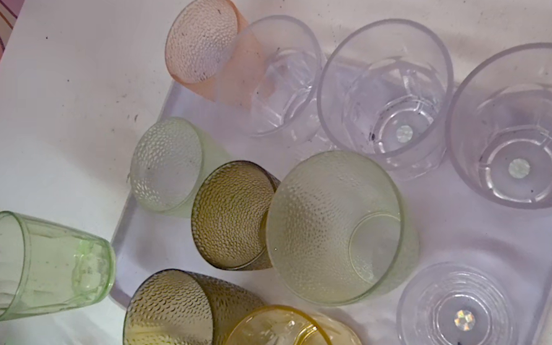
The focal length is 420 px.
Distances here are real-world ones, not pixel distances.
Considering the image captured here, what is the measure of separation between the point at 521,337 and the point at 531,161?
110 millimetres

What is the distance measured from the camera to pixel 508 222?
0.897ft

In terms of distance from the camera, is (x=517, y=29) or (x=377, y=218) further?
(x=517, y=29)

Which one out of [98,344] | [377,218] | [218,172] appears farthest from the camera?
[98,344]

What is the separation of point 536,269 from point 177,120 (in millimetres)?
280

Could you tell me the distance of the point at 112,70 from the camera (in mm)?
523

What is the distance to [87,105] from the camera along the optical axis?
529mm

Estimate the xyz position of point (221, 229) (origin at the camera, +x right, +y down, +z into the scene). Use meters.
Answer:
(-0.038, 0.039, 0.295)

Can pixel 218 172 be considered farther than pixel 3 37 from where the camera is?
No

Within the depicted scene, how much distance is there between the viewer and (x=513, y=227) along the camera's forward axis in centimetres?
27.1

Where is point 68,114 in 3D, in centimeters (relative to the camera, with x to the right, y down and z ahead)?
(-25.2, -6.4, 54.4)

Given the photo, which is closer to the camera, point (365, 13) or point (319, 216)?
point (319, 216)

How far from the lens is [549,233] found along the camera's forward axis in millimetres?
260

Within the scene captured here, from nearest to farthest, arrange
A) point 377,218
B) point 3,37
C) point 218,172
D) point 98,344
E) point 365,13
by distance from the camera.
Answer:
point 377,218 → point 218,172 → point 365,13 → point 98,344 → point 3,37

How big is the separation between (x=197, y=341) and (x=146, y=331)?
4.2 centimetres

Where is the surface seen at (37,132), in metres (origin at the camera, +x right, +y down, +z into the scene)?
(-0.301, -0.045, 0.564)

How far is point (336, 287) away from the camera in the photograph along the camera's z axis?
0.208m

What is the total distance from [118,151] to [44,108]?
0.156 meters

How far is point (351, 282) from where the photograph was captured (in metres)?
0.205

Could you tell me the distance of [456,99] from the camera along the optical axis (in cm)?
22.6

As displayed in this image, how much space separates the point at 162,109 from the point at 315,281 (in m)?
0.311

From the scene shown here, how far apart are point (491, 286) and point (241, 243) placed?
0.570ft

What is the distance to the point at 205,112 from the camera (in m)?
0.435
